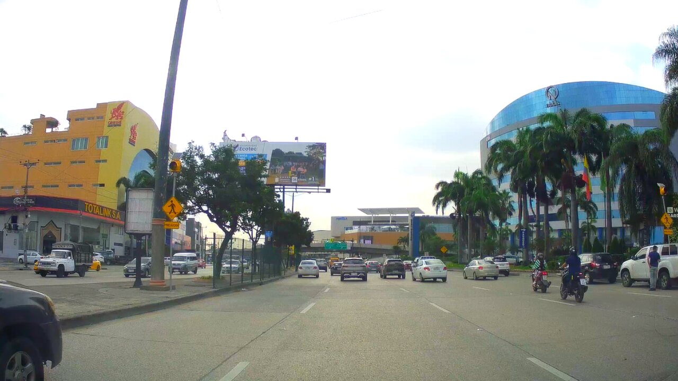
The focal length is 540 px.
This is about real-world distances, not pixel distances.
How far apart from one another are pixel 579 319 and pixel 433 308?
455cm

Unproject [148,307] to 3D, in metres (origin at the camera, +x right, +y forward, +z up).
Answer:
(-5.40, 15.15, -3.30)

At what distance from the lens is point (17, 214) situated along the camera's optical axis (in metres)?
61.0

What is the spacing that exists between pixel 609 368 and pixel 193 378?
19.2 ft

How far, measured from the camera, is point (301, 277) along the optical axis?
4556cm

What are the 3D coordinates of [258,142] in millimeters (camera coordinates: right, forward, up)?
(-8671, 57875, 5180)

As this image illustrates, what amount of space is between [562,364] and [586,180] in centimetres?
4194

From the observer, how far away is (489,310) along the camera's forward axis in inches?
614

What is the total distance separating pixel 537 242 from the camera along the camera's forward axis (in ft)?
177

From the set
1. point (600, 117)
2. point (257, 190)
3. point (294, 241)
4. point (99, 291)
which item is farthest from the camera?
point (294, 241)

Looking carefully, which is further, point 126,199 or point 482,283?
point 482,283

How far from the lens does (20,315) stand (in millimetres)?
5609

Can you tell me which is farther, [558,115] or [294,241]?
[294,241]

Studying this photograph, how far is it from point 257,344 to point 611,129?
43472 mm

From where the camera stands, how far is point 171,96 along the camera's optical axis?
20938 millimetres

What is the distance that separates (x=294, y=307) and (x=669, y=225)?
61.7 ft

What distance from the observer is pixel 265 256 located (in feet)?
125

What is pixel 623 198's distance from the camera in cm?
4028

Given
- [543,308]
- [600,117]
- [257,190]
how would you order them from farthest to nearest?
[600,117] → [257,190] → [543,308]

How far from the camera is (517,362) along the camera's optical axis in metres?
8.21

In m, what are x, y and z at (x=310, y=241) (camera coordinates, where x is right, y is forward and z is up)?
(-4.01, 75.75, -7.23)

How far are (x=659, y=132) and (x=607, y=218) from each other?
29.6 feet

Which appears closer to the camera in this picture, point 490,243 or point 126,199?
point 126,199
